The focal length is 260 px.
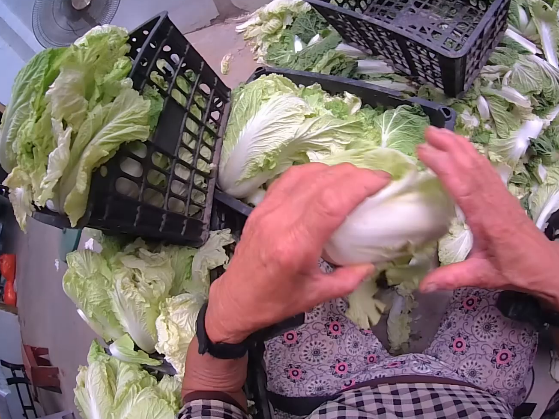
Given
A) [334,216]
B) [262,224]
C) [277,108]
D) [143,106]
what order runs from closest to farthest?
[334,216] < [262,224] < [143,106] < [277,108]

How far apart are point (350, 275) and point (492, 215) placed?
11.2 centimetres

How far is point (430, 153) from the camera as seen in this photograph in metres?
0.154

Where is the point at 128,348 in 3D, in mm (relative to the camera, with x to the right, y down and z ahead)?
(-312, 265, 404)

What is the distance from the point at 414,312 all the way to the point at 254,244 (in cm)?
56.3

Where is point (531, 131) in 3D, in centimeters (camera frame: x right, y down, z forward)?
(63.1, -21.0, 41.9)

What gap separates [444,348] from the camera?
29.7 centimetres

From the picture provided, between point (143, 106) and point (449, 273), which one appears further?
point (143, 106)

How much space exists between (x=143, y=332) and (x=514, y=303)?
0.569 metres

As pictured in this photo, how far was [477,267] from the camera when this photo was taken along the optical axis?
0.156m

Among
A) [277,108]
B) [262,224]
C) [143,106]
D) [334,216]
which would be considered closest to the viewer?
[334,216]

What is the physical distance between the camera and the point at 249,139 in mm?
465

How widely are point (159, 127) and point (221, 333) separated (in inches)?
12.49

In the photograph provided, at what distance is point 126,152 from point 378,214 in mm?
337

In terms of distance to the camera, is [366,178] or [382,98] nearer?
[366,178]

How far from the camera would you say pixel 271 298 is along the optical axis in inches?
6.23

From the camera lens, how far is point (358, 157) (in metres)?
0.261

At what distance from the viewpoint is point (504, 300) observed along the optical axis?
7.04 inches

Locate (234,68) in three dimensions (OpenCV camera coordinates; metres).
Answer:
(-0.229, -0.633, 1.073)

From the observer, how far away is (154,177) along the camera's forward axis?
0.402 meters

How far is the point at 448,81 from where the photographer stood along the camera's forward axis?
1.474 ft

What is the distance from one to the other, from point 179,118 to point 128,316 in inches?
14.26
